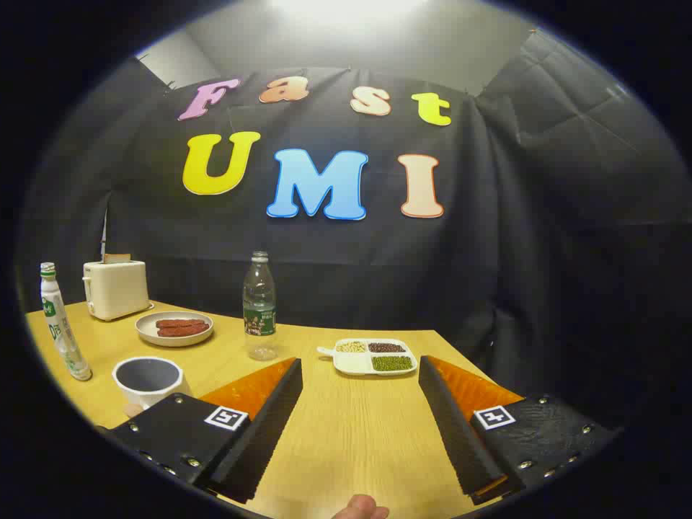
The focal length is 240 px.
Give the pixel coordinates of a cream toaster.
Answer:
(116, 289)

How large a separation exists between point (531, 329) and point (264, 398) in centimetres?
80.2

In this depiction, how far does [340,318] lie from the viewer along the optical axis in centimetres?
69.6

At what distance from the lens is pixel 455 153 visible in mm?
712

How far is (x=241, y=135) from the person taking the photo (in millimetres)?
678

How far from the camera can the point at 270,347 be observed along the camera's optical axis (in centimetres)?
40.5

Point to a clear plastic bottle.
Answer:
(260,307)

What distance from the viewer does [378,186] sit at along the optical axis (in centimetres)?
70.3

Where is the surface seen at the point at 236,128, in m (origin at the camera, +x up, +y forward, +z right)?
(0.556, 0.675, -0.420)

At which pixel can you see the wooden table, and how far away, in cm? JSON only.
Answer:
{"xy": [345, 433], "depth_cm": 21.0}

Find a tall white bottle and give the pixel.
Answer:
(63, 328)

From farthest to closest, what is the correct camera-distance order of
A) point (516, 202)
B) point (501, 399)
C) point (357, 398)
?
point (516, 202) → point (357, 398) → point (501, 399)

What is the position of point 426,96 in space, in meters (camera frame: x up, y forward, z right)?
(0.787, 0.707, 0.307)

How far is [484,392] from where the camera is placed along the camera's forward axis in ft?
0.27

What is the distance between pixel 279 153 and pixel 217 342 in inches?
25.90

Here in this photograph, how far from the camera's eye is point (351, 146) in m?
0.70

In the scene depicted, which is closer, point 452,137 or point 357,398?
point 357,398

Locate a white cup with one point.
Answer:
(148, 378)

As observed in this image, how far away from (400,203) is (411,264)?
0.722ft

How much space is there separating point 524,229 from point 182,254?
1.14 metres

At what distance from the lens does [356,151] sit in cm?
70.1

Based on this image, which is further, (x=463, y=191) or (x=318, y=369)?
(x=463, y=191)
